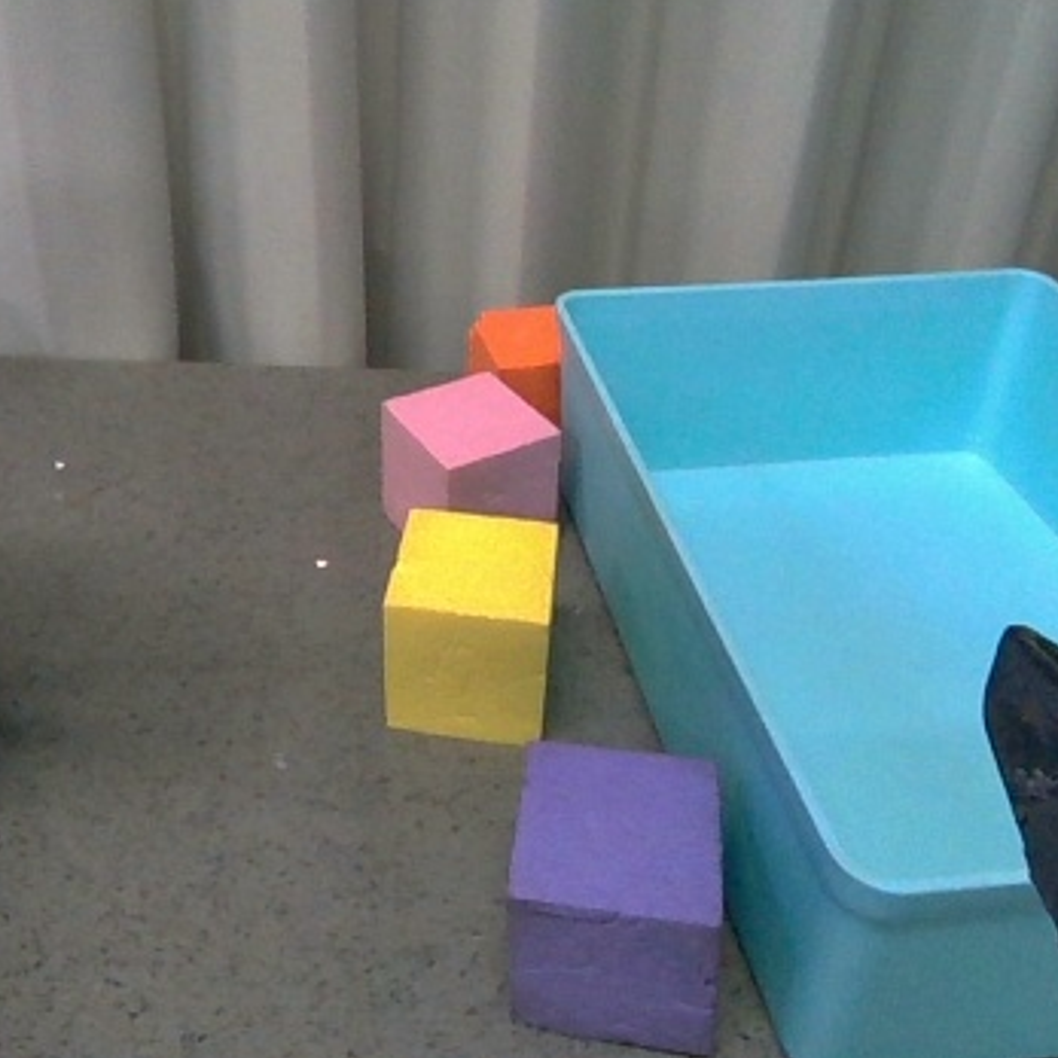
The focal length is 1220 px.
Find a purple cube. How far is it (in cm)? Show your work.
Pixel: (617, 846)
Edge pixels: (607, 1038), (626, 755)
Span in the image = √((626 − 607)² + (1038 − 755)²) = 284 px
Actual span ≈ 8.0 cm
Distance from the camera = focal length × actual span ÷ span in the image = 1220 × 8.0 ÷ 284 = 34.4 cm
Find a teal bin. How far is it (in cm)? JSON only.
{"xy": [833, 480], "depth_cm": 60.3}
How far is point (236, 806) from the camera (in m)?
0.435
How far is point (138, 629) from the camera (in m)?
0.517
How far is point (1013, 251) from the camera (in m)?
0.663
